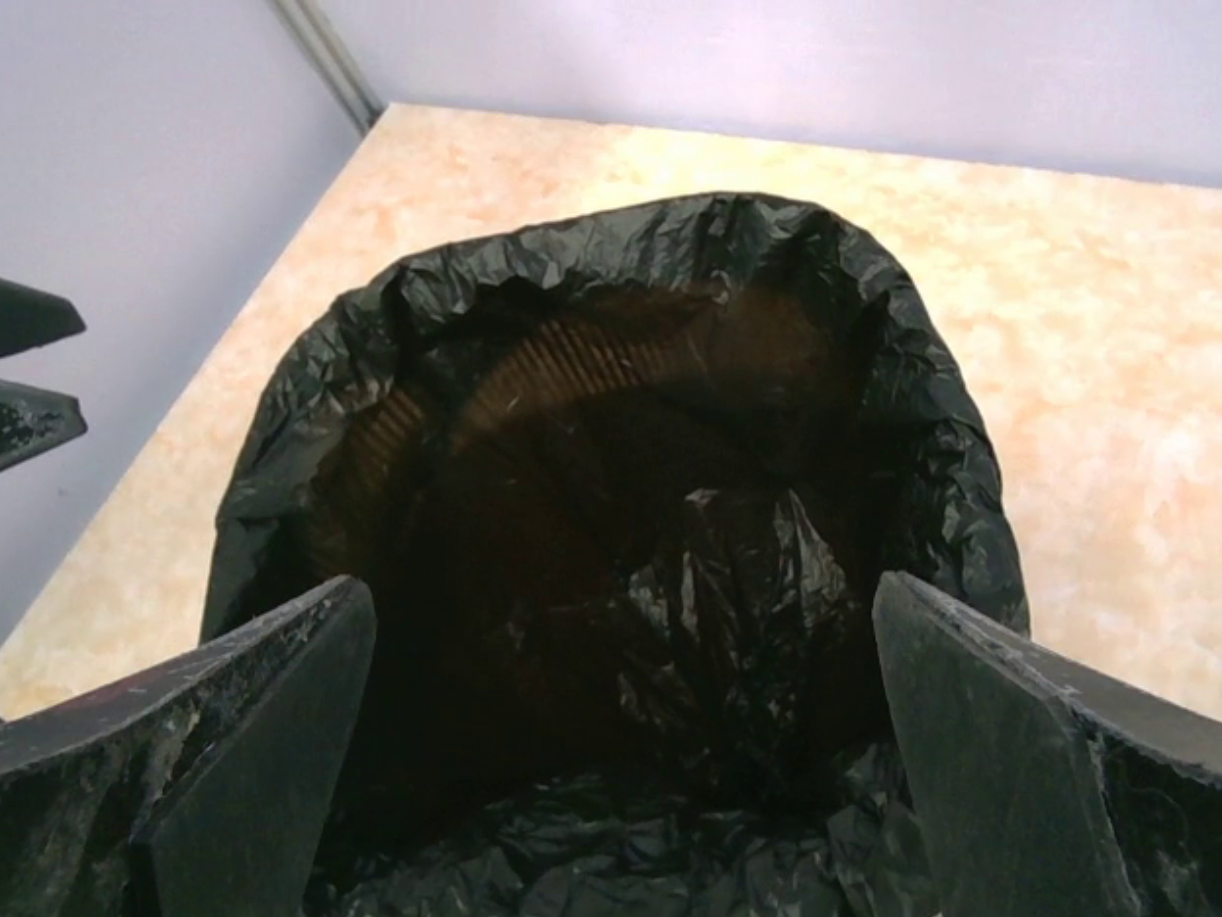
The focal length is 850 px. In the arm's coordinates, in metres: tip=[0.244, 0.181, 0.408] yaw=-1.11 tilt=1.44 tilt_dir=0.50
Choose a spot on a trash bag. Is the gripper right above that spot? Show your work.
Trash bag: at (617, 432)
Spot straight below the gripper: (814, 877)
Error right in the image ≈ -0.061 m
Error up in the image ≈ 0.185 m
Image right, in the arm's axes = (cos(yaw), sin(yaw)) = (cos(-1.11), sin(-1.11)) = (0.445, -0.896)
Image up, in the arm's axes = (-sin(yaw), cos(yaw)) = (0.896, 0.445)
Move = error right × image right + error up × image up = -0.061 × (0.445, -0.896) + 0.185 × (0.896, 0.445) = (0.139, 0.137) m
New position = tip + move = (0.244, 0.181) + (0.139, 0.137) = (0.383, 0.318) m
Distance to move = √(0.139² + 0.137²) = 0.195 m
Lined up (within 0.02 m)? 0.195 ≥ 0.02, so no
